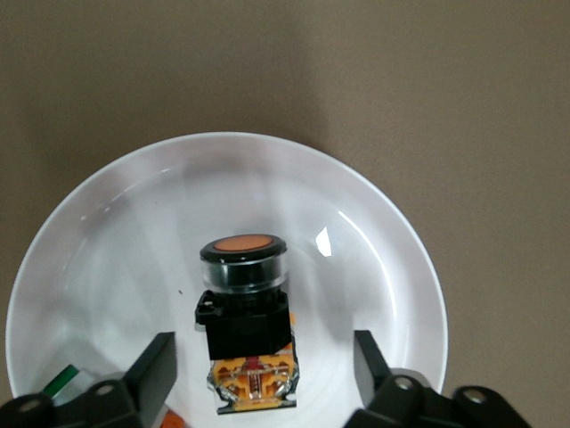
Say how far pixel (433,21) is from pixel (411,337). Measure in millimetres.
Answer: 142 mm
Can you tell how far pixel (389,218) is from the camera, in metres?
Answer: 0.146 m
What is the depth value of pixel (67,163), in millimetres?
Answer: 152 mm
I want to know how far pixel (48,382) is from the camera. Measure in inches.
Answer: 5.8 in
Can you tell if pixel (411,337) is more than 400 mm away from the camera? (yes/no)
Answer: no
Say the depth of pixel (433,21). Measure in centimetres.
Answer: 15.1 cm
